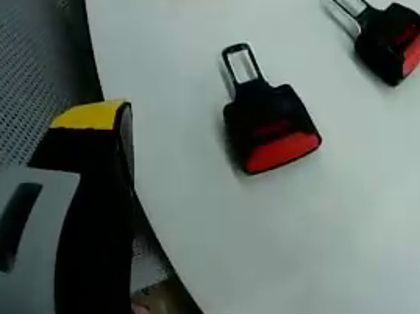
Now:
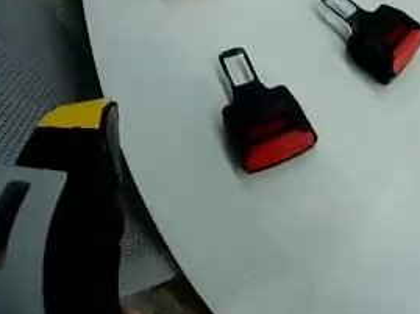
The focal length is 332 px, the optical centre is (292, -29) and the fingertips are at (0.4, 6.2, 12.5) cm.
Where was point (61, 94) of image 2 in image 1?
[60, 88]
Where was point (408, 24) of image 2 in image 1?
[419, 24]
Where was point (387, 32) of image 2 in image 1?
[398, 31]
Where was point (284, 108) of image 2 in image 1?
[289, 109]
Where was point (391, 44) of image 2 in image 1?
[401, 44]
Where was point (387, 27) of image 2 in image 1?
[398, 26]
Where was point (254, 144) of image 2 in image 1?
[256, 144]
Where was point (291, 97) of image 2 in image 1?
[296, 97]
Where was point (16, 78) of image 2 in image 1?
[15, 71]
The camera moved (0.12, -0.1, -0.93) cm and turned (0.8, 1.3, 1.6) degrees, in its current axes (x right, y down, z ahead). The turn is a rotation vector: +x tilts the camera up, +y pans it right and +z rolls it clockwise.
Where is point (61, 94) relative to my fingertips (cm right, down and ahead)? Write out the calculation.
Match in image 1: (60, 88)
Lens distortion: too large to triangulate
Estimated depth ~ 19.9 cm
Right of the camera ~ -17.9 cm
Down from the camera ~ 9.6 cm
Offset = (right, down, depth) - fingertips = (-17.9, 9.6, 19.9) - (0.4, 6.2, 12.5) = (-18.3, 3.4, 7.4) cm
Between the fingers? no
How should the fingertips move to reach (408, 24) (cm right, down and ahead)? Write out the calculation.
Match in image 1: (419, 24)
Lens distortion: too large to triangulate
Estimated depth ~ 25.4 cm
Right of the camera ~ 9.4 cm
Down from the camera ~ 4.3 cm
Offset = (right, down, depth) - fingertips = (9.4, 4.3, 25.4) - (0.4, 6.2, 12.5) = (9.0, -1.9, 12.9) cm
Between the fingers? no
